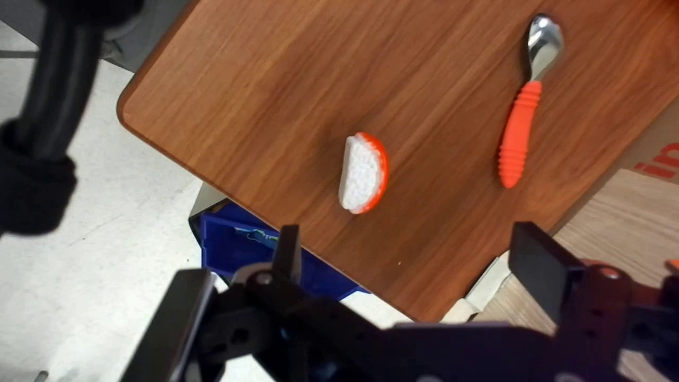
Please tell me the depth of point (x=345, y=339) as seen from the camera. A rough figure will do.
That's 8 cm.
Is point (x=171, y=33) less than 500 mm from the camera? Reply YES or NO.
YES.
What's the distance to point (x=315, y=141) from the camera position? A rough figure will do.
About 29 cm.
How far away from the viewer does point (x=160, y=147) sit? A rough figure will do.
About 27 cm from the camera.
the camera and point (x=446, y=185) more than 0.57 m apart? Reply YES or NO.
NO.
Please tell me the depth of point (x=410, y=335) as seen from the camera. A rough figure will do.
I'd estimate 9 cm.
